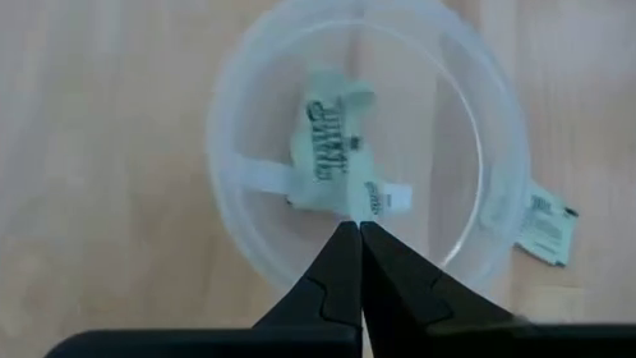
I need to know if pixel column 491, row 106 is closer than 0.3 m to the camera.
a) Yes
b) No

a) Yes

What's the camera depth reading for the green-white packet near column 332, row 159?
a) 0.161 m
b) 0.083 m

a) 0.161 m

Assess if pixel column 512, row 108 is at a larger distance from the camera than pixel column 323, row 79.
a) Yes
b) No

a) Yes

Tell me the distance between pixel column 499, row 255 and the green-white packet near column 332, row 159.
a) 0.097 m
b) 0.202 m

a) 0.097 m

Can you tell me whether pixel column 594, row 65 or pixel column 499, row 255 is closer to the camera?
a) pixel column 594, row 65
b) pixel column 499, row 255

b) pixel column 499, row 255

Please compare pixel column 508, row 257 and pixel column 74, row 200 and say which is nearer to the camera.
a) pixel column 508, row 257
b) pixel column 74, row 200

b) pixel column 74, row 200

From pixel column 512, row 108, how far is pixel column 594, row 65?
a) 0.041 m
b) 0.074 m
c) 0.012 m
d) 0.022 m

b) 0.074 m

